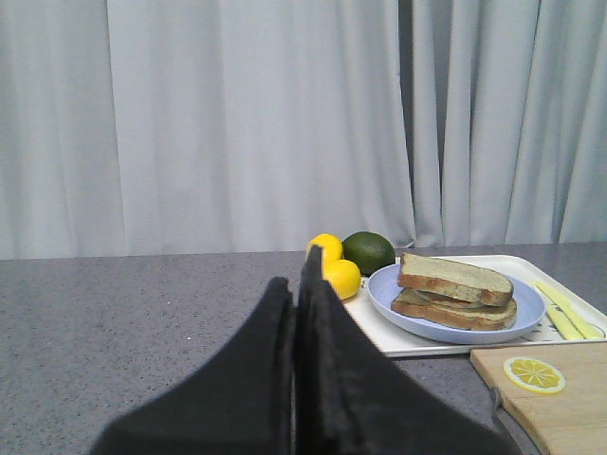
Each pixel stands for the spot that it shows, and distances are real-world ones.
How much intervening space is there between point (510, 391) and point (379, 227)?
0.442 metres

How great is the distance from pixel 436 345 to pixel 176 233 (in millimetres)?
482

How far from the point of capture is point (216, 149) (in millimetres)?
793

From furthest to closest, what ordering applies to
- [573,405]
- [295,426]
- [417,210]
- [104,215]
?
[417,210], [104,215], [573,405], [295,426]

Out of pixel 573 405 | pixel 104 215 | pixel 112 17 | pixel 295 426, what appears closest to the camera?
pixel 295 426

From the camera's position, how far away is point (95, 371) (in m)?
0.518

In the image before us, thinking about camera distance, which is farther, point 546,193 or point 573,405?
point 546,193

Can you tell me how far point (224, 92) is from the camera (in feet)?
2.532

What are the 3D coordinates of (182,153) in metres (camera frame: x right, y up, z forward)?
(-0.205, 0.090, 0.786)

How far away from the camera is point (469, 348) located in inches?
21.52

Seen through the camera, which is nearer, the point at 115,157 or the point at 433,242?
the point at 115,157

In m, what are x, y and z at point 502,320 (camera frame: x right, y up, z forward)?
(0.242, -0.140, 0.573)

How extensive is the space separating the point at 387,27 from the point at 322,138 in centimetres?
21.1

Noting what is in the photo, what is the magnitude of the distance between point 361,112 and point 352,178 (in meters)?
0.119

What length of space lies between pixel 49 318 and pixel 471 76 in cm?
76.6

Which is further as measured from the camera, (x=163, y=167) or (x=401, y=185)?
(x=401, y=185)

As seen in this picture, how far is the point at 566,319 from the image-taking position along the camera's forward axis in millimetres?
620

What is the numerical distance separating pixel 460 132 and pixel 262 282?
0.440 meters

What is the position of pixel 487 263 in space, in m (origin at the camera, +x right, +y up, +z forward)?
(0.317, -0.100, 0.808)

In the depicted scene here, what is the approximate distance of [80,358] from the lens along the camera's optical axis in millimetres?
538

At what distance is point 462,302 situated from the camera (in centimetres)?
58.9

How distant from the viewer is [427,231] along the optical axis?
888 mm

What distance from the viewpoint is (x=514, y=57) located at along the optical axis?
80.7 cm
